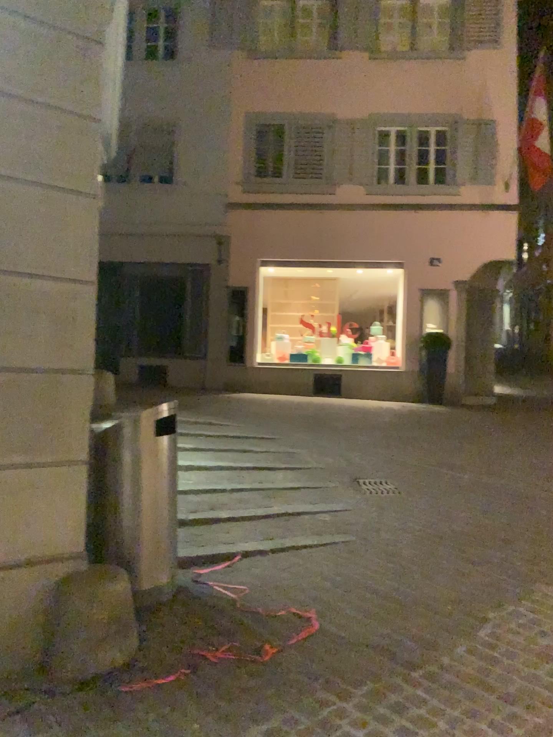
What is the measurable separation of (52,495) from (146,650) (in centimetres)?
92

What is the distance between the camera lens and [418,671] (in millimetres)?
2881

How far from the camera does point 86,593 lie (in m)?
3.04

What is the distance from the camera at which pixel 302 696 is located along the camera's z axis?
106 inches

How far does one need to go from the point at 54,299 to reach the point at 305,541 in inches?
98.9

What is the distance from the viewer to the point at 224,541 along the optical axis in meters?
4.45

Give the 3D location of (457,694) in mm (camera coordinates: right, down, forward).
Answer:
(807, 1474, 2711)

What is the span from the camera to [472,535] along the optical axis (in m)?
4.59

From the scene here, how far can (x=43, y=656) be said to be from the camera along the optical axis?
9.78 ft

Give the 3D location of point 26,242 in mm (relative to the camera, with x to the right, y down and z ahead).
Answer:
(-1246, -593, 3064)

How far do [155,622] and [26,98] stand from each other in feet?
9.29

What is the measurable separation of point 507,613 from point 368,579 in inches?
33.0

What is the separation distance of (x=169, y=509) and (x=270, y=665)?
1.14 meters

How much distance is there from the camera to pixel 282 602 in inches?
141

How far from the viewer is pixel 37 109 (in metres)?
3.10

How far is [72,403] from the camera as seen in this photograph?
126 inches

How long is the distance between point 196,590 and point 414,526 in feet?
6.14

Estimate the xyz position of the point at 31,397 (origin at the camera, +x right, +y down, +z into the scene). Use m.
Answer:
(-1.22, 0.18, 3.08)
